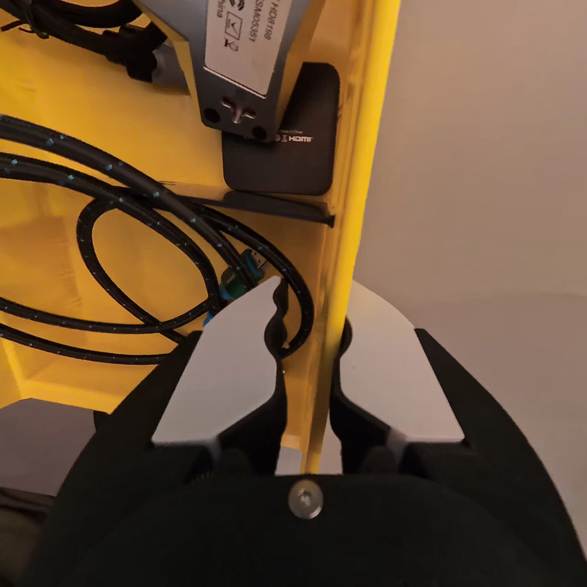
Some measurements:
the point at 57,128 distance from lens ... 18.6 centimetres
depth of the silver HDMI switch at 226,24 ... 10.3 centimetres
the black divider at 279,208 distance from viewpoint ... 12.3 centimetres
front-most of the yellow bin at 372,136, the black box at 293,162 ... The yellow bin
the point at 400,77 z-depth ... 14.9 centimetres
